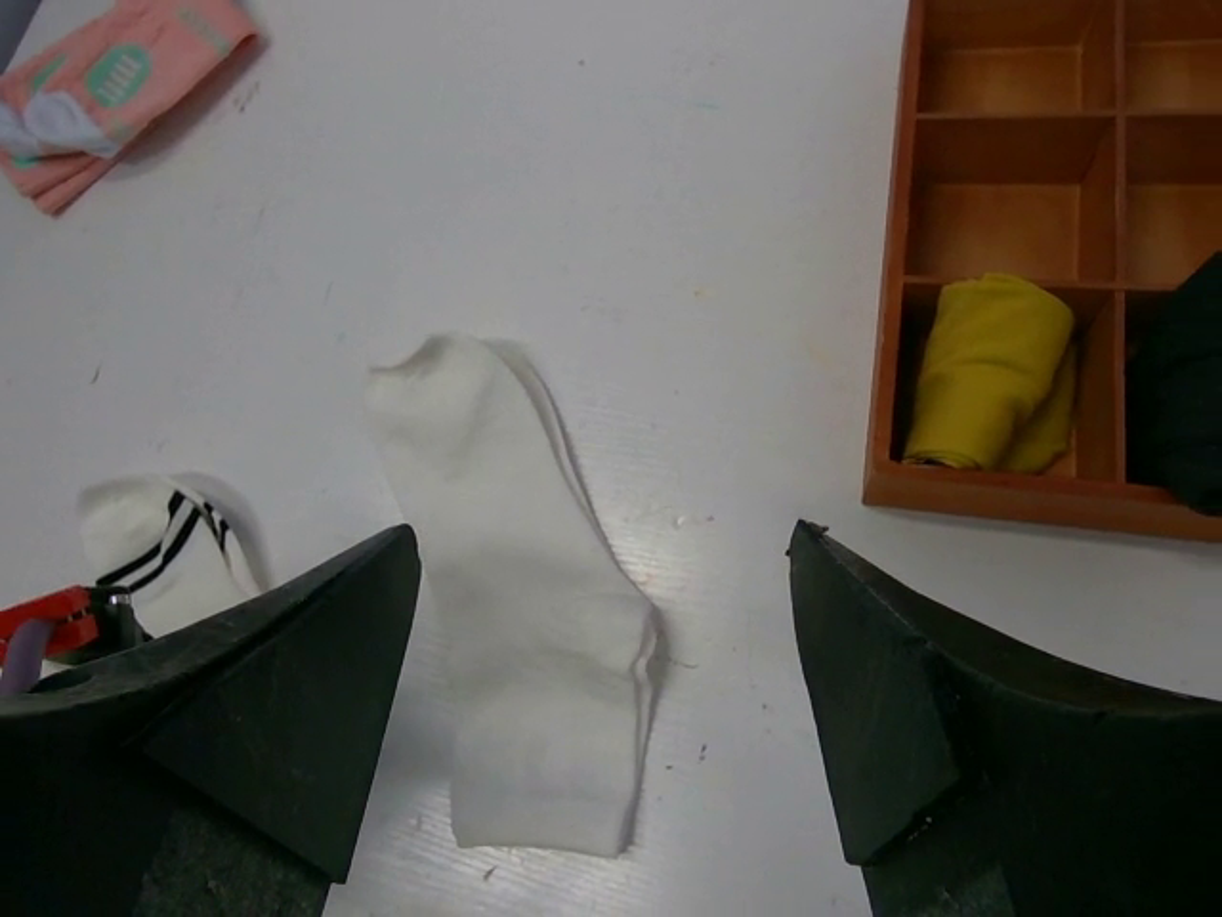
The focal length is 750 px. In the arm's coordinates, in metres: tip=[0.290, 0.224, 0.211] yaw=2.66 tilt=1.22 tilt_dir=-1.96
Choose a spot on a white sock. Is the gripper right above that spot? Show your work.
White sock: at (548, 629)
Where the gripper would land: (732, 641)
Gap right in the picture ~ -0.086 m
Gap up in the picture ~ 0.007 m
Picture right, in the arm's axes = (cos(yaw), sin(yaw)) = (cos(2.66), sin(2.66)) = (-0.886, 0.463)
Picture up, in the arm's axes = (-sin(yaw), cos(yaw)) = (-0.463, -0.886)
Move = gap right * picture right + gap up * picture up = -0.086 * (-0.886, 0.463) + 0.007 * (-0.463, -0.886) = (0.073, -0.046) m
Target = tip + move = (0.290, 0.224) + (0.073, -0.046) = (0.363, 0.178) m
Distance to move = sqrt(0.073**2 + (-0.046)**2) = 0.086 m
Lined up (within 0.02 m)? 0.086 >= 0.02, so no
